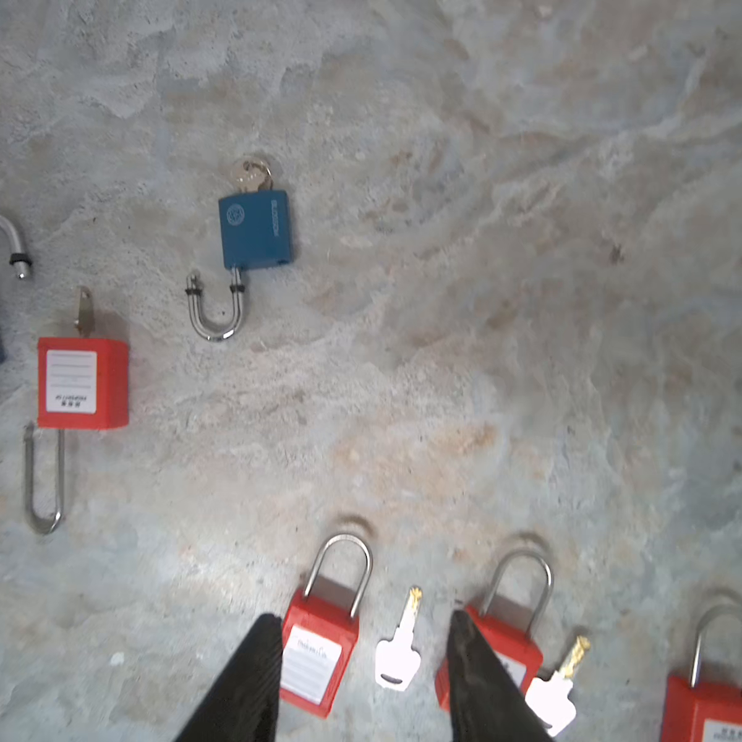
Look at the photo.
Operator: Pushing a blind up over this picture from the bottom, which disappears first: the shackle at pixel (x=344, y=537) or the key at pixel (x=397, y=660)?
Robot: The key
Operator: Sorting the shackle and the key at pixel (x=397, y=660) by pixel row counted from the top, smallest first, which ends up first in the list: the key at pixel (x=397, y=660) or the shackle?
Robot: The shackle
